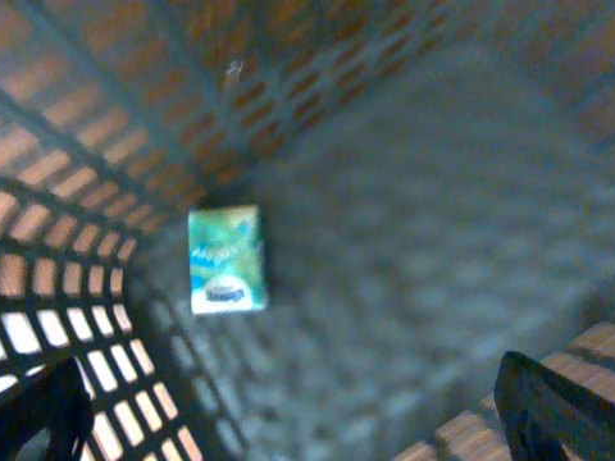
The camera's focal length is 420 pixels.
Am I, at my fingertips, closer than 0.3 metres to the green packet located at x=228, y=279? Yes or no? yes
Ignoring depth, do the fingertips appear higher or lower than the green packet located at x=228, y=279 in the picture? lower
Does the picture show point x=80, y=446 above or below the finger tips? below
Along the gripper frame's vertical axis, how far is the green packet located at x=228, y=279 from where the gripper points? down by 0.090 metres
